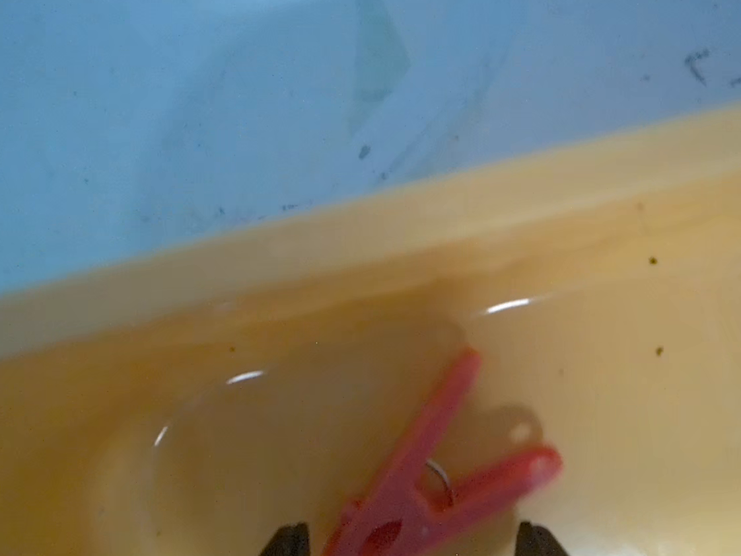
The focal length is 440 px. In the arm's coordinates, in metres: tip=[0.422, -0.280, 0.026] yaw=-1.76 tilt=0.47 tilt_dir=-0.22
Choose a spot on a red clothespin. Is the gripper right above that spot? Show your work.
Red clothespin: pixel (401, 520)
Where the gripper would land: (413, 523)
Gap right in the image ≈ -0.002 m
Gap up in the image ≈ 0.001 m
Image right, in the arm's axes = (cos(yaw), sin(yaw)) = (cos(-1.76), sin(-1.76)) = (-0.188, -0.982)
Image up, in the arm's axes = (-sin(yaw), cos(yaw)) = (0.982, -0.188)
Move = gap right × image right + gap up × image up = -0.002 × (-0.188, -0.982) + 0.001 × (0.982, -0.188) = (0.001, 0.002) m
Goal = tip + move = (0.422, -0.280) + (0.001, 0.002) = (0.423, -0.278) m
Distance to move = √(0.001² + 0.002²) = 0.002 m
Lined up (within 0.02 m)? 0.002 < 0.02, so yes
